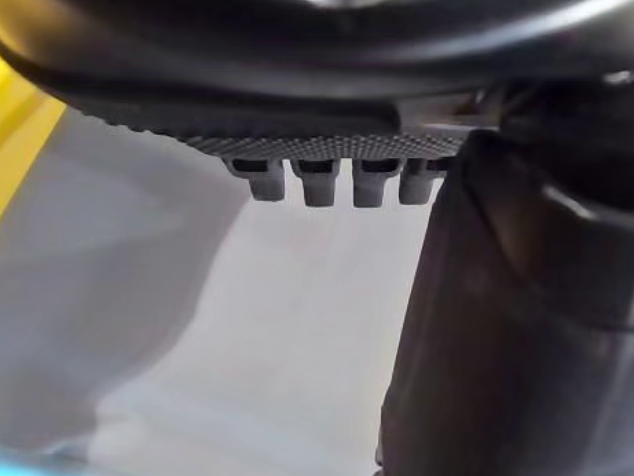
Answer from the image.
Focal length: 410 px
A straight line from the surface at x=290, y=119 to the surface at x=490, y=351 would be 43 millimetres long.
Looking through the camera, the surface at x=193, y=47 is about 50 millimetres away.
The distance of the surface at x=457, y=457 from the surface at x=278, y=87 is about 56 millimetres.
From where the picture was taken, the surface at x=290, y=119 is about 63 millimetres away.
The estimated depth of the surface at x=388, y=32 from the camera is 47 millimetres.
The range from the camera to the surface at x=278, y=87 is 54 millimetres.
